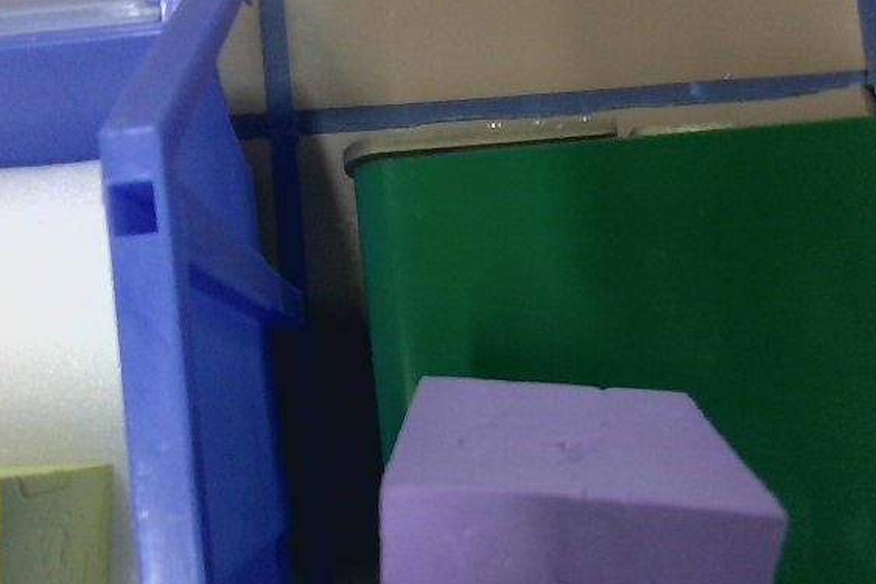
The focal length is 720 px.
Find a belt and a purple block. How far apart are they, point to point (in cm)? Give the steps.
Belt: at (686, 296), depth ≈ 21.1 cm
Purple block: at (571, 561), depth ≈ 10.6 cm
Offset in the image plane ≈ 6.6 cm
Depth offset = 21.1 - 10.6 = 10.5 cm
Distance = √(offset in the image plane² + depth offset²) = √(6.6² + 10.5²) = 12.4 cm
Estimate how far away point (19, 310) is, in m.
0.235
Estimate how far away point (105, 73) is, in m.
0.218
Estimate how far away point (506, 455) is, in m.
0.115
